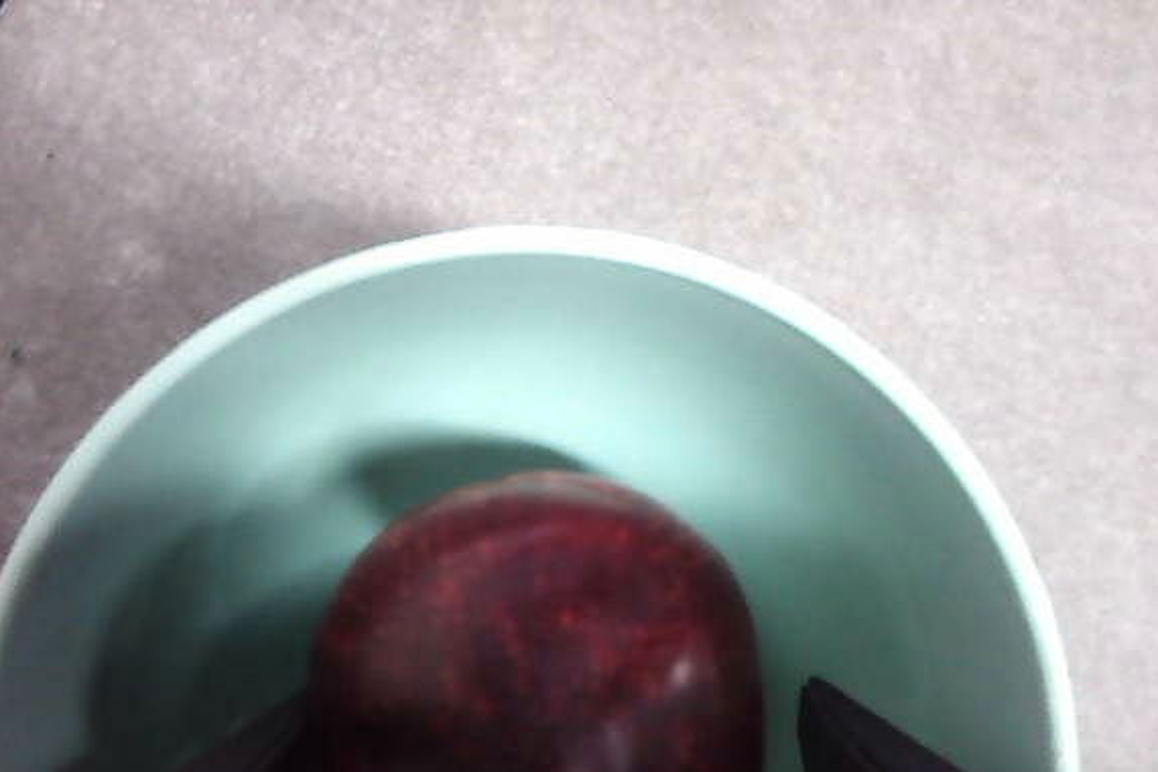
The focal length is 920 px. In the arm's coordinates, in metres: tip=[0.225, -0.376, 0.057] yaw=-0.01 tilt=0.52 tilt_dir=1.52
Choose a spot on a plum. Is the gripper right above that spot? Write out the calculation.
Plum: at (535, 716)
Going straight down, the gripper lands at: (573, 710)
Offset right in the picture: about -0.004 m
Offset up in the picture: about 0.002 m
Picture right, in the arm's axes = (cos(yaw), sin(yaw)) = (cos(-0.01), sin(-0.01)) = (1.000, -0.010)
Picture up, in the arm's axes = (-sin(yaw), cos(yaw)) = (0.010, 1.000)
Move = offset right * picture right + offset up * picture up = -0.004 * (1.000, -0.010) + 0.002 * (0.010, 1.000) = (-0.004, 0.002) m
Target = tip + move = (0.225, -0.376) + (-0.004, 0.002) = (0.221, -0.374) m
Length of the move = sqrt((-0.004)^2 + 0.002^2) = 0.004 m
Lined up (within 0.02 m)? 0.004 < 0.02, so yes
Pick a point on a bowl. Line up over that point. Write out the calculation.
Bowl: at (508, 338)
Going straight down, the gripper lands at: (573, 710)
Offset right in the picture: about -0.009 m
Offset up in the picture: about 0.052 m
Picture right, in the arm's axes = (cos(yaw), sin(yaw)) = (cos(-0.01), sin(-0.01)) = (1.000, -0.010)
Picture up, in the arm's axes = (-sin(yaw), cos(yaw)) = (0.010, 1.000)
Move = offset right * picture right + offset up * picture up = -0.009 * (1.000, -0.010) + 0.052 * (0.010, 1.000) = (-0.008, 0.052) m
Target = tip + move = (0.225, -0.376) + (-0.008, 0.052) = (0.217, -0.324) m
Length of the move = sqrt((-0.008)^2 + 0.052^2) = 0.053 m
Lined up before moving (within 0.02 m)? 0.053 >= 0.02, so no
